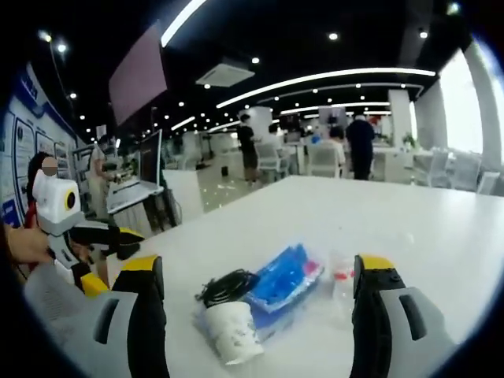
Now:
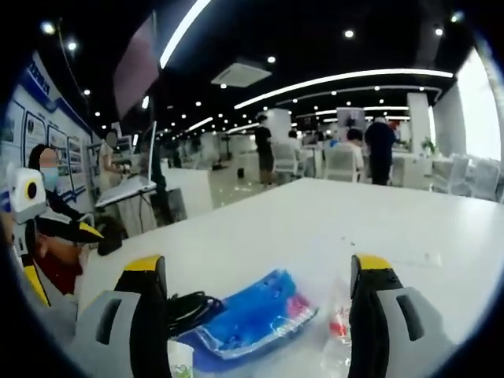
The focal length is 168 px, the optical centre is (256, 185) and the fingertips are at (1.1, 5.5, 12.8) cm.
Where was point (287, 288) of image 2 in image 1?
[301, 257]
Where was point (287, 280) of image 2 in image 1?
[301, 251]
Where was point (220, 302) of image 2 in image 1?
[254, 275]
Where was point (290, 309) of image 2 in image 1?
[305, 271]
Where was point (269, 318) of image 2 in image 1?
[292, 279]
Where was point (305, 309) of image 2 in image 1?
[315, 269]
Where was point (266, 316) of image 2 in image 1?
[290, 278]
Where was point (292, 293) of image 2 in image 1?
[305, 259]
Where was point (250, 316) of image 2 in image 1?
[279, 280]
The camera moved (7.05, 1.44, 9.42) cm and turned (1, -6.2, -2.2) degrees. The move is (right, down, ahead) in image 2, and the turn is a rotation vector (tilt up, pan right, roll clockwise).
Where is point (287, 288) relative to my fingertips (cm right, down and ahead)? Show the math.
In image 1: (301, 257)
Lens distortion: large, but it has little effect on this depth
With the camera's turn undone = (301, 257) rotated by (-1, 6.2, 2.2) degrees = (319, 265)
Disparity in x = 319 − 287 = 32 px
Pixels from centre = 319 − 256 = 63 px
Depth = (focal length × move right − pixels from centre × move ahead) ÷ disparity = (168 × 7.05 − 63 × 9.42) ÷ 32 = (1184.4 − 593.46) ÷ 32 = 590.94 ÷ 32 = 18.5 cm
Right of the camera ≈ 4.1 cm
Down from the camera ≈ 13.4 cm
Offset = (right, down, depth) − fingertips = (4.1, 13.4, 18.5) − (1.1, 5.5, 12.8) = (3.0, 7.9, 5.7) cm
Between the fingers? no
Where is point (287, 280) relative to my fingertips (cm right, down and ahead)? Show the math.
In image 1: (301, 251)
Lens distortion: large, but it has little effect on this depth
With the camera's turn undone = (301, 251) rotated by (-1, 6.2, 2.2) degrees = (319, 259)
Disparity in x = 319 − 287 = 32 px
Pixels from centre = 319 − 256 = 63 px
Depth = (focal length × move right − pixels from centre × move ahead) ÷ disparity = (168 × 7.05 − 63 × 9.42) ÷ 32 = (1184.4 − 593.46) ÷ 32 = 590.94 ÷ 32 = 18.5 cm
Right of the camera ≈ 4.0 cm
Down from the camera ≈ 12.1 cm
Offset = (right, down, depth) − fingertips = (4.0, 12.1, 18.5) − (1.1, 5.5, 12.8) = (2.9, 6.6, 5.7) cm
Between the fingers? no
